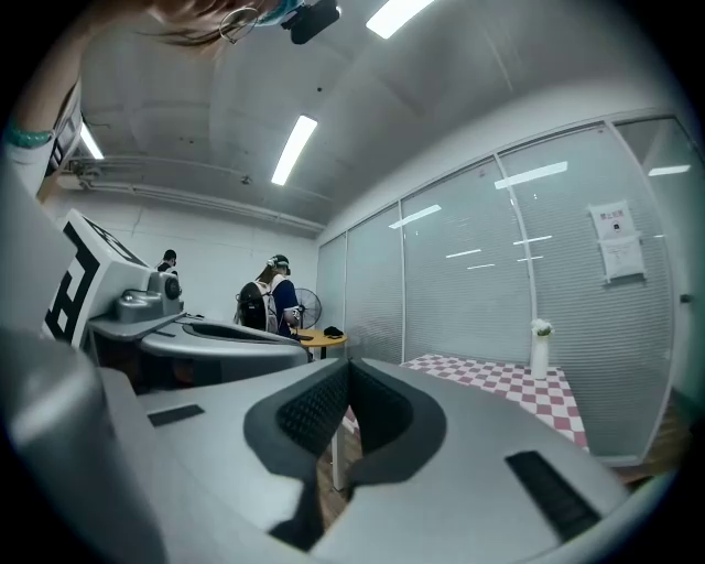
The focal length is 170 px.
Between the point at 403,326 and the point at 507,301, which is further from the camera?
the point at 403,326

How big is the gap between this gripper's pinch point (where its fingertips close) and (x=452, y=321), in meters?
1.397

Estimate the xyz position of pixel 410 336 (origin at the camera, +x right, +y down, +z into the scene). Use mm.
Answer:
(546, 555, 1519)

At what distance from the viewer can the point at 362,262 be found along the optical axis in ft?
7.382

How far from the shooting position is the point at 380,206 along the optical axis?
2.062 m

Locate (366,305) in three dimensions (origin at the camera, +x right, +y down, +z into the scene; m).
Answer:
(0.157, 0.336, 2.092)

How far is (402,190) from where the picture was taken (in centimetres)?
178.4

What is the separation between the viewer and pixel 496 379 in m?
0.655

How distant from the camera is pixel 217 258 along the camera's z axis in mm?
2534

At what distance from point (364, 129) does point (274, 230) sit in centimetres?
249.3

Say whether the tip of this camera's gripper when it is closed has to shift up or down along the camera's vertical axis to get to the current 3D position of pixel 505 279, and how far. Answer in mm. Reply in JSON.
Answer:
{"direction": "up", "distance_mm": 54}

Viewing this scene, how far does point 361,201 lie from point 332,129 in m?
1.237

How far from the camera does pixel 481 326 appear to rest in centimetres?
101.7

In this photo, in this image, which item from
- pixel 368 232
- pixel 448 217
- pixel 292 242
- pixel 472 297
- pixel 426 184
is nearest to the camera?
pixel 472 297

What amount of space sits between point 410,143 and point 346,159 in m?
1.263

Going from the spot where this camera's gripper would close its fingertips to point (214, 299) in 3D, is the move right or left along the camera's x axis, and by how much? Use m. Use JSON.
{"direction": "left", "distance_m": 2.463}

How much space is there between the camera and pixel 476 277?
1.097 meters

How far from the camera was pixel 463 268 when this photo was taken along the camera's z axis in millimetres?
1191

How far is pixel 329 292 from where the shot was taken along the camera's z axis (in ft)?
9.527

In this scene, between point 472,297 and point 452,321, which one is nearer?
point 472,297

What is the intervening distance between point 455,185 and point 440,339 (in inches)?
54.79

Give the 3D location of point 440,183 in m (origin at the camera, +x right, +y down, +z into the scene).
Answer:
(0.850, -0.949, 1.400)

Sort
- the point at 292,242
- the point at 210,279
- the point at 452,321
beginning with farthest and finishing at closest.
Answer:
the point at 292,242, the point at 210,279, the point at 452,321

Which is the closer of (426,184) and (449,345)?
(449,345)

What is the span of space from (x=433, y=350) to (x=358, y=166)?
9.782ft

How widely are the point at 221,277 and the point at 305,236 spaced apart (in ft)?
6.197

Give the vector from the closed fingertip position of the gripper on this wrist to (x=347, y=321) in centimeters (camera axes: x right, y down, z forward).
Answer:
(-8.7, 55.8, 227.7)
